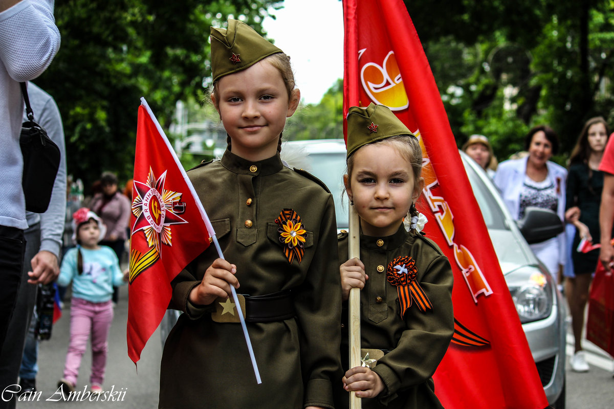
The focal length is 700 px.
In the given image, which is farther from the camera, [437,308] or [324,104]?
[324,104]

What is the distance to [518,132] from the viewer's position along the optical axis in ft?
73.0

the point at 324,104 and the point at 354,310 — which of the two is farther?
the point at 324,104

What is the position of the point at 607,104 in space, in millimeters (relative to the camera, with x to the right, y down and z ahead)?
(6825, -2287, 15891)

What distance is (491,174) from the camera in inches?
355

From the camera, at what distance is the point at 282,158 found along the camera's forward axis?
2809mm

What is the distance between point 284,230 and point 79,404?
13.0 ft

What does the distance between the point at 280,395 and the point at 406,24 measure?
170 centimetres

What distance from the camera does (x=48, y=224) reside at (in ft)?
12.4

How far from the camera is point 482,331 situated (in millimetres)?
3033

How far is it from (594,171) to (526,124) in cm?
1886

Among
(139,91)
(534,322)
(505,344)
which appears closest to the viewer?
(505,344)

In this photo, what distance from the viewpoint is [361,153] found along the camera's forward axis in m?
2.54

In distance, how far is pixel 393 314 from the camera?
2508 mm

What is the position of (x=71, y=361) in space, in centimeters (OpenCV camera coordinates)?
(-196, 131, 581)

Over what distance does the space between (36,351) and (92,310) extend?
60cm

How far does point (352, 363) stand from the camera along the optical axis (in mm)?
2389

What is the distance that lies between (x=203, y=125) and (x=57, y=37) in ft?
248

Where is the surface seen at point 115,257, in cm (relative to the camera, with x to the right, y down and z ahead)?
(-181, 50, 659)

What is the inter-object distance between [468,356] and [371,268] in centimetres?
74

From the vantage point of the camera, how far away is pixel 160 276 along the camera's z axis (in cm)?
238

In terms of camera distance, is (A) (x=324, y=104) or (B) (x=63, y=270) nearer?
(B) (x=63, y=270)

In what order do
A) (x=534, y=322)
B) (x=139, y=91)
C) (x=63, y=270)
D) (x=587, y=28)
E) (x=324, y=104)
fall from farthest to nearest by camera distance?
(x=324, y=104) > (x=139, y=91) > (x=587, y=28) > (x=63, y=270) > (x=534, y=322)
